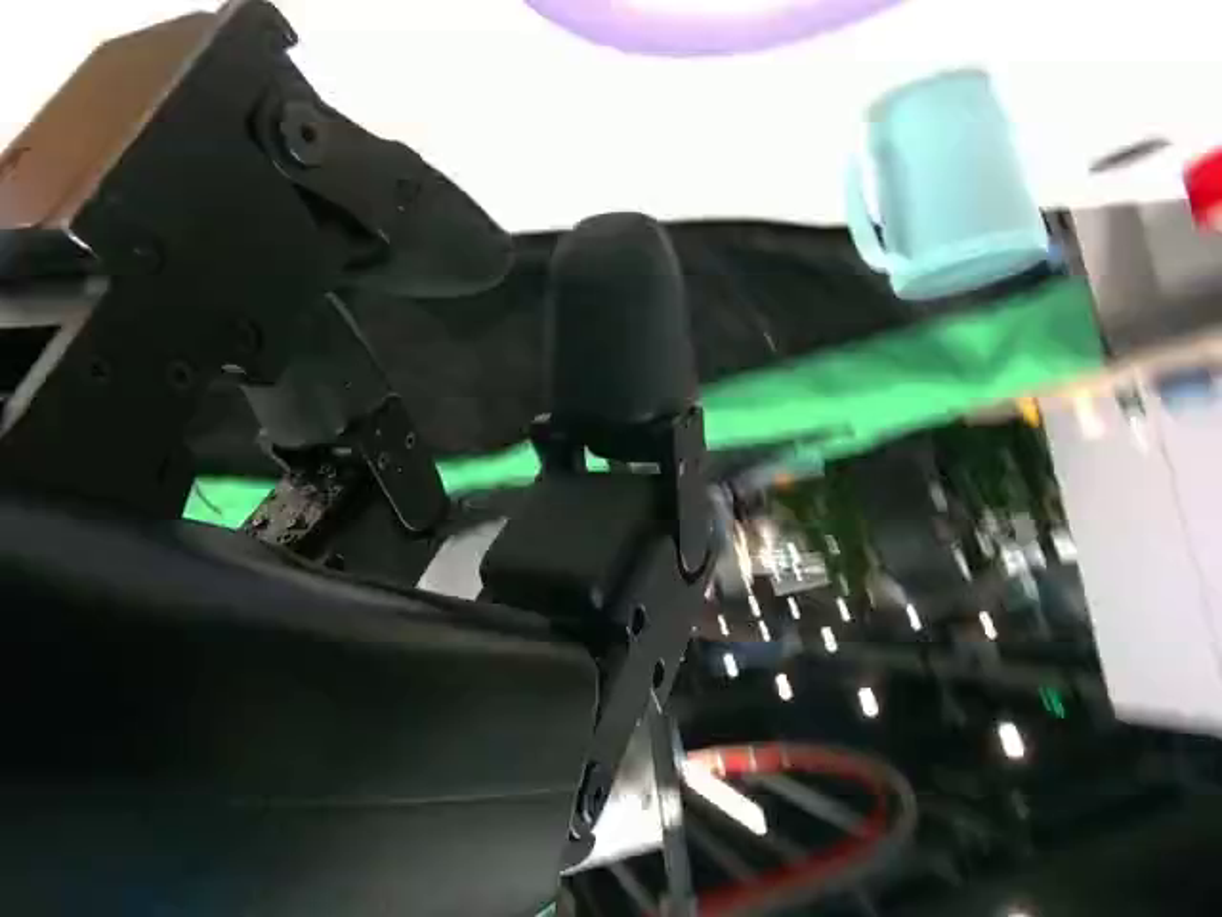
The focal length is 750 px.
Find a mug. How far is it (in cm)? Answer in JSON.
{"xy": [961, 224], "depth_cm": 37.5}
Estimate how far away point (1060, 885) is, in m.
2.687
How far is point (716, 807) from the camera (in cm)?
361.7
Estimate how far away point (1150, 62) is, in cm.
41.4
